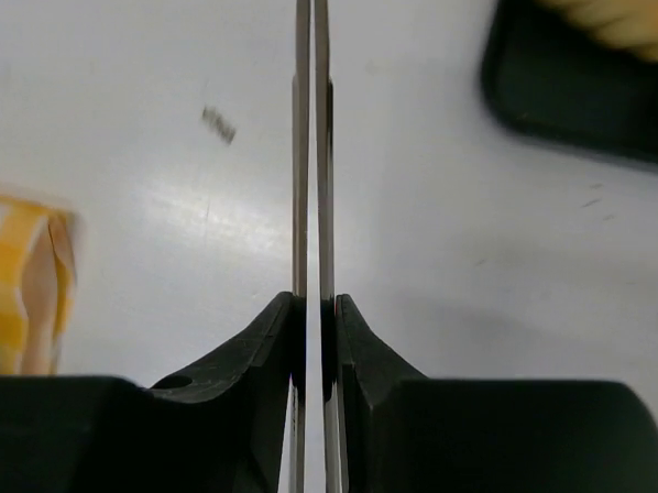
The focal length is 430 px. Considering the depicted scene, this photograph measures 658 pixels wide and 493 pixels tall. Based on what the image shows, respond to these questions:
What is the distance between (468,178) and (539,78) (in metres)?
0.08

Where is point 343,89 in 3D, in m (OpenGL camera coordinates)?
(0.010, 0.108, -0.297)

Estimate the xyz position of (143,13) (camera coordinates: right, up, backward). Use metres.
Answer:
(-0.136, 0.170, -0.314)

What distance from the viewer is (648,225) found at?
274 mm

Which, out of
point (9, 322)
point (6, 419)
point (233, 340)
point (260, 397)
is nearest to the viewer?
point (6, 419)

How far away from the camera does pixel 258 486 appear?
2.99 inches

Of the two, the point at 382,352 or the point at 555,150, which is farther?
the point at 555,150

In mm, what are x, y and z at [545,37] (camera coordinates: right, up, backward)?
(140, 135, -277)

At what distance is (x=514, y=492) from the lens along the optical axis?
0.094 ft

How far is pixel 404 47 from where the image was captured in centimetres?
29.4

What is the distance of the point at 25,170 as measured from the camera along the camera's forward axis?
12.62 inches

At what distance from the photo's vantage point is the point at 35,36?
1.059 feet

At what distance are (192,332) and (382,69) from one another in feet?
0.74

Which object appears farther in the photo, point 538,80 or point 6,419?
point 538,80

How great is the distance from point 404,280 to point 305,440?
5.03 inches

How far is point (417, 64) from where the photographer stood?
29.2cm

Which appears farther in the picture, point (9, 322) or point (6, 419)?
point (9, 322)

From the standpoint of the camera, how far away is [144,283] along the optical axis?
30.9cm

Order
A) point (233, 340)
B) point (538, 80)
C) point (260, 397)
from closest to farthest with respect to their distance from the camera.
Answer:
point (260, 397) → point (233, 340) → point (538, 80)

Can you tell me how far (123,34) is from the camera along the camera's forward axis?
31.5 centimetres

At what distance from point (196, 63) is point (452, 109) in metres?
0.18

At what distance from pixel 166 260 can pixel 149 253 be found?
0.01 m

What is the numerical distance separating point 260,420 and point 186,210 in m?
0.25
